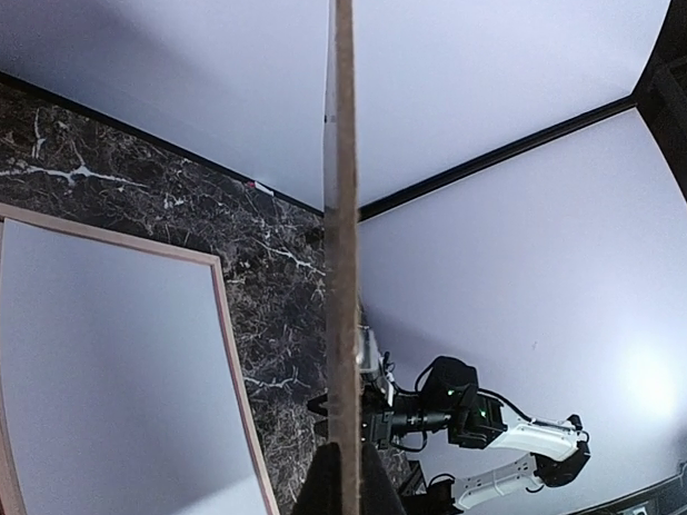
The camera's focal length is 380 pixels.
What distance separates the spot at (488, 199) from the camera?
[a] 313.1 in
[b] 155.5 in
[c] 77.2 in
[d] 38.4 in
d
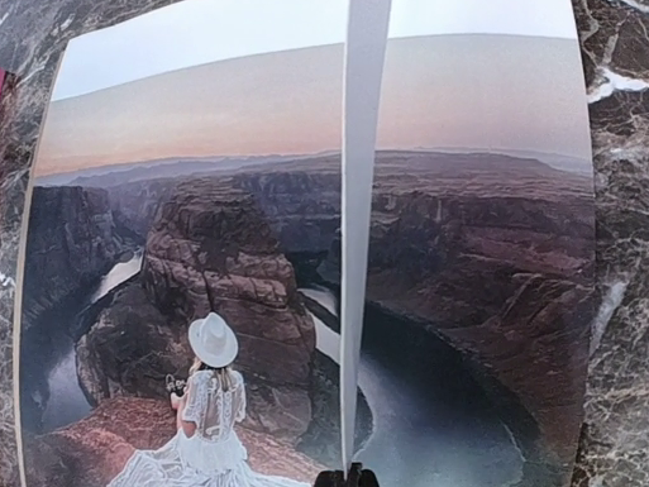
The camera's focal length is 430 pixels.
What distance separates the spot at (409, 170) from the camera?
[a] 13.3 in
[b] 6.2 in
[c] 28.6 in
b
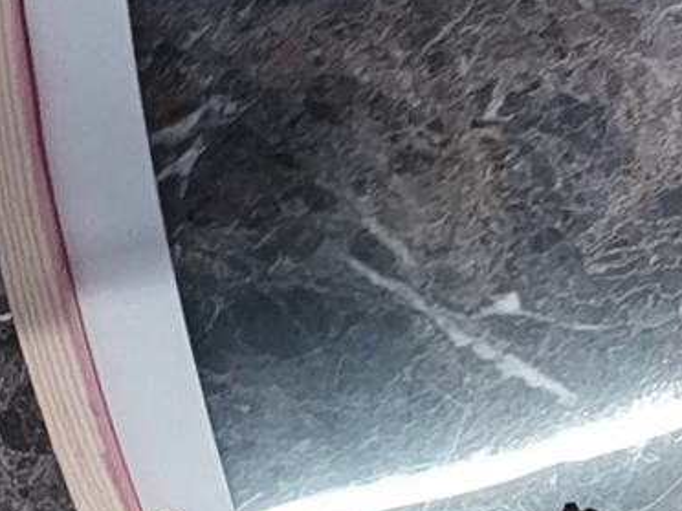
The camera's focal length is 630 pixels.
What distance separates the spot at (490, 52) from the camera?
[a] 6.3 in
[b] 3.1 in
a
